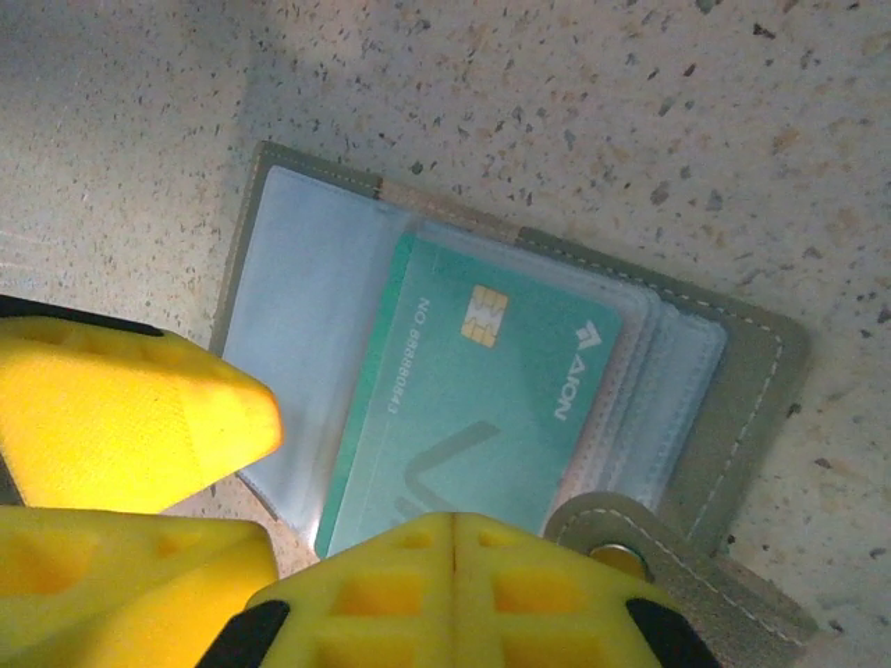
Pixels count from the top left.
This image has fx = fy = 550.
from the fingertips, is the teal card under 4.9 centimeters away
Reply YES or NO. YES
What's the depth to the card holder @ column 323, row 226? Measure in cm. 15.2 centimeters
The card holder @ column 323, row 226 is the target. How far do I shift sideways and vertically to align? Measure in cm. left: 3.6 centimeters, up: 3.3 centimeters
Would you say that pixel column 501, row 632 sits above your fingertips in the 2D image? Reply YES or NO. NO
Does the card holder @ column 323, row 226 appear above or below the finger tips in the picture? above
